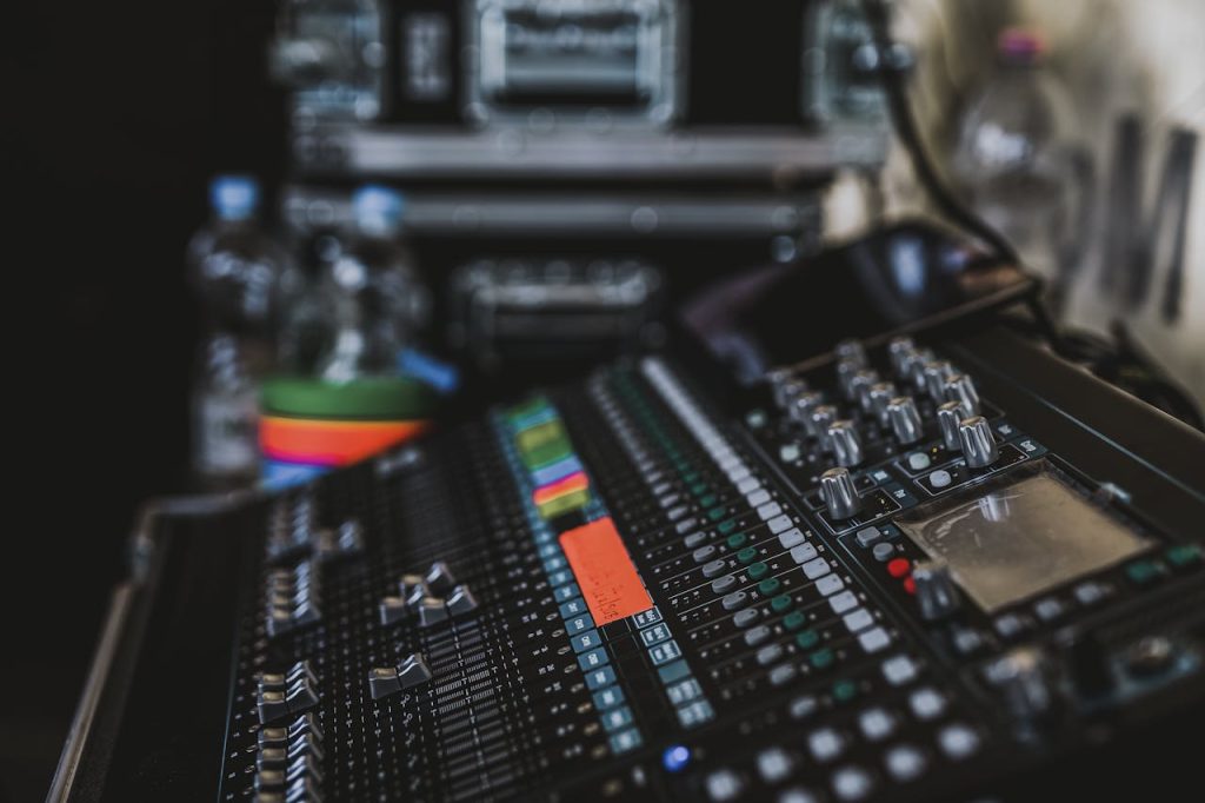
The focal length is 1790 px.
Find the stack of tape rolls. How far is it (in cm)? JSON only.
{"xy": [335, 422], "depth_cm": 108.1}
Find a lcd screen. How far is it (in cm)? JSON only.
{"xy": [1019, 536], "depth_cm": 68.2}
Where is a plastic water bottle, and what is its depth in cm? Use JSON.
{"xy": [232, 325], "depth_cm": 149.2}
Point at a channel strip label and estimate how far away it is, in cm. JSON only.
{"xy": [604, 571], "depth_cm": 78.2}
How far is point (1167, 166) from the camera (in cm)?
96.0
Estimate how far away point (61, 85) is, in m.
1.387
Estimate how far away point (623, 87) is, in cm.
127.1
